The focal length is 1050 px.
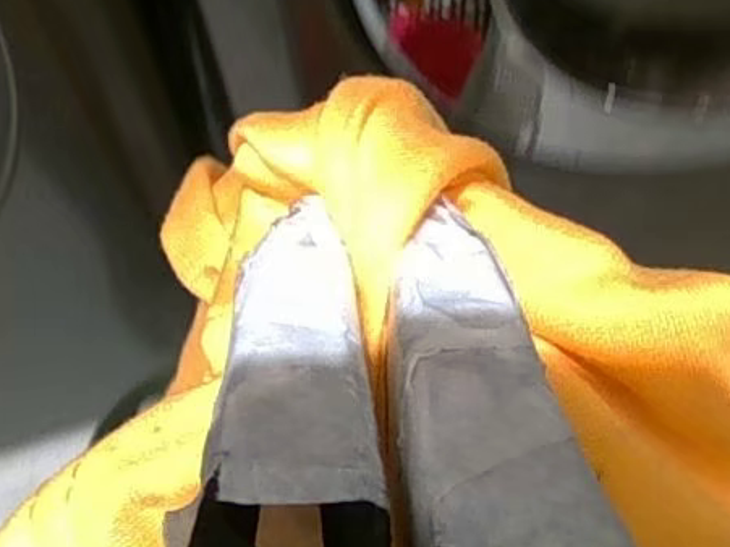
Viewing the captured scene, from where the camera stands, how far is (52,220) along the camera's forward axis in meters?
0.65

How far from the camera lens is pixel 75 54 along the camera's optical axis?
0.53 m

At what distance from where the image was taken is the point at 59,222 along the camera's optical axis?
651 millimetres

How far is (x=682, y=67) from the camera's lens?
0.57 meters

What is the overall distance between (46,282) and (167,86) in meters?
0.19

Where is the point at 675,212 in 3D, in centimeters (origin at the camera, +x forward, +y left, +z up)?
(77.6, -22.3, 4.4)

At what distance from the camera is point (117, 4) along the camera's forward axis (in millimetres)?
523

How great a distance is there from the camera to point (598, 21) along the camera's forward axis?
1.740 ft

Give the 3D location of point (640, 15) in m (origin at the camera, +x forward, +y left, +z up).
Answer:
(0.536, -0.137, 0.130)

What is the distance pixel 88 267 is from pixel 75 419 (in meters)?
0.26

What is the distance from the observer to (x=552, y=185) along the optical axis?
693 millimetres

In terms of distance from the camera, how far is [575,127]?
59.5 cm

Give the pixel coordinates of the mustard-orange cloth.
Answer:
(661, 377)
